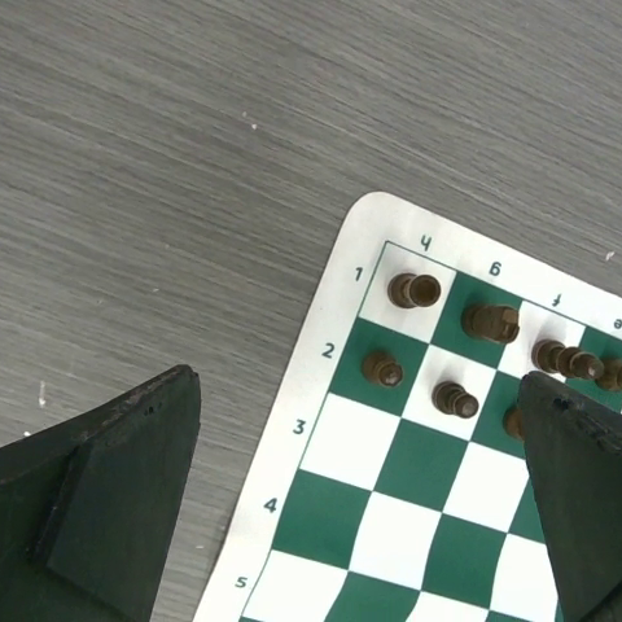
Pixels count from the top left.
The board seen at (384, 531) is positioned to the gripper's right.
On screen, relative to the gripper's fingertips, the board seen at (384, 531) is lower.
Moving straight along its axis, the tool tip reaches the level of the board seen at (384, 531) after 0.01 m.
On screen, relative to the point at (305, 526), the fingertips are higher.
